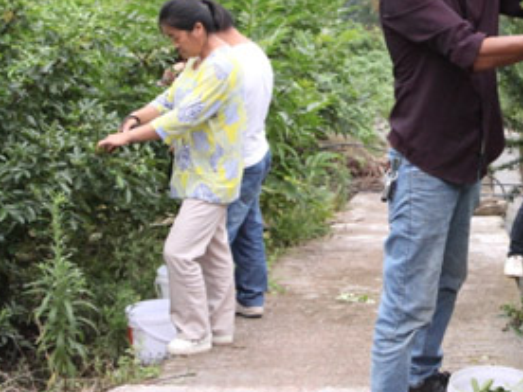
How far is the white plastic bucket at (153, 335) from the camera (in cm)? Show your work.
Endpoints: (150, 299), (150, 364)
Real span ~ 31.4 cm
Apparent span = 364 - 299 = 65 px
Focal length ~ 1180 px
Depth = focal length * real span / apparent span = 1180 * 31.4 / 65 = 570.0 cm
